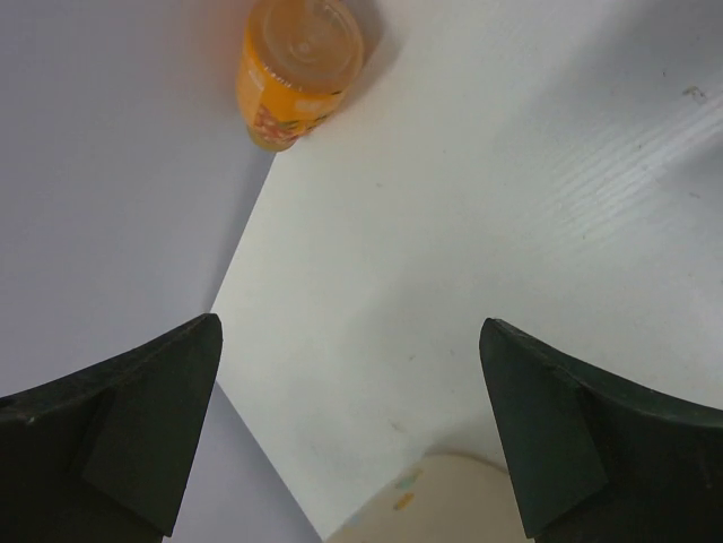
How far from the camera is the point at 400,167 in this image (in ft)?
0.927

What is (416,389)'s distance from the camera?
375 millimetres

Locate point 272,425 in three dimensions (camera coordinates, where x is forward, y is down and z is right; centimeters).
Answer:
(70.3, 24.7, -13.7)

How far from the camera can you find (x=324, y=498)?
2.210 ft

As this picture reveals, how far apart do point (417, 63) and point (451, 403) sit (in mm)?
244

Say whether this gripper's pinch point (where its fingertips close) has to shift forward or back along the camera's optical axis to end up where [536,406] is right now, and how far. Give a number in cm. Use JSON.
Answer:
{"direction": "back", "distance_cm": 4.6}

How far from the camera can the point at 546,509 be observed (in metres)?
0.098

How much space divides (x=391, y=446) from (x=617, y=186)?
34.4cm

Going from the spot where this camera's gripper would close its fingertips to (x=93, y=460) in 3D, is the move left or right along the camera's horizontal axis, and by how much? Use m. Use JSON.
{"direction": "left", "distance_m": 0.044}

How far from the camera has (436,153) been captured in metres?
0.258

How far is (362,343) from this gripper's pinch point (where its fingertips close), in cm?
26.1

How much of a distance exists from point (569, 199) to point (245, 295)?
1.402ft

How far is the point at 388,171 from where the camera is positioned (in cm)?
29.2

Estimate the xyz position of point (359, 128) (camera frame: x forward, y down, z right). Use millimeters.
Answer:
(294, -93, 0)

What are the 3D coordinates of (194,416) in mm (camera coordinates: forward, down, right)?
(125, 42, -47)

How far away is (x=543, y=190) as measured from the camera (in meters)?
0.220

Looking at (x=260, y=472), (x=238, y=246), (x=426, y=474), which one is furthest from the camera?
(x=260, y=472)

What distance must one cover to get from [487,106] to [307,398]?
0.431 m

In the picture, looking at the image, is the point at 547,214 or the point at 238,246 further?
the point at 238,246

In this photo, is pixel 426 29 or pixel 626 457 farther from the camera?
pixel 426 29

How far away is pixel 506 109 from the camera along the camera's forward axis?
0.710ft

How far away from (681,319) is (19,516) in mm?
236

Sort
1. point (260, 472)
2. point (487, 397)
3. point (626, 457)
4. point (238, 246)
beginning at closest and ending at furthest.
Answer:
point (626, 457) < point (487, 397) < point (238, 246) < point (260, 472)

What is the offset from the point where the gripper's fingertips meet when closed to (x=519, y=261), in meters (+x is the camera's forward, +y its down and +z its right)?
(0.099, -0.023, 0.092)

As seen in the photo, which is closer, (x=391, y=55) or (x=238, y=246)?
(x=391, y=55)

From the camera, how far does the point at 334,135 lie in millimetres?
314

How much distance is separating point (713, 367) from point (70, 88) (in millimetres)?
335
